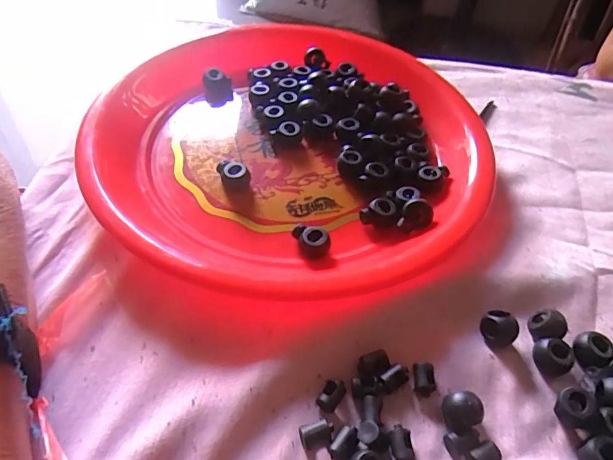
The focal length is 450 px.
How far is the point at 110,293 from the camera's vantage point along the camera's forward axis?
235 mm

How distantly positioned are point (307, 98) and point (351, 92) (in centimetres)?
3.4

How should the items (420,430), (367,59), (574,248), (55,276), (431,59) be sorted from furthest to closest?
(431,59)
(367,59)
(574,248)
(55,276)
(420,430)

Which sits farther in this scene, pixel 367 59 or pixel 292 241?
pixel 367 59

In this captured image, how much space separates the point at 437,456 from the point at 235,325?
0.109m

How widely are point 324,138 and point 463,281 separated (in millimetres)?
140

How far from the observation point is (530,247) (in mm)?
264

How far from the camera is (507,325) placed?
22.2 centimetres

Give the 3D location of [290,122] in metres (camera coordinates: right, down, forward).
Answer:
(-0.011, -0.074, 0.308)

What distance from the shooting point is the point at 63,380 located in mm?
206

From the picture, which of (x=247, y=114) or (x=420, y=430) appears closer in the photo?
(x=420, y=430)

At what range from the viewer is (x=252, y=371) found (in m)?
0.208

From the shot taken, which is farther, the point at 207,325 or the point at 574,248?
the point at 574,248

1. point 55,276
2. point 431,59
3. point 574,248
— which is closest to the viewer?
point 55,276

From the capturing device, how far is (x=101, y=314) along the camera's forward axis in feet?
0.748

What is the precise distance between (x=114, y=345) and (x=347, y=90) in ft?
0.764

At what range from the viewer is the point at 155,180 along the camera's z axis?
0.284 m

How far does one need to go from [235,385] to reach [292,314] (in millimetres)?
42

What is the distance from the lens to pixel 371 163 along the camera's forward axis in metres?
0.291

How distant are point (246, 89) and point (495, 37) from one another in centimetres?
129.8

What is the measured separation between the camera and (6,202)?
0.213m

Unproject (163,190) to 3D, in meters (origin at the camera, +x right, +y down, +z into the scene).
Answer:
(-0.089, -0.024, 0.280)

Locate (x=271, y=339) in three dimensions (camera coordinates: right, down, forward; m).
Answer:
(-0.017, 0.053, 0.215)
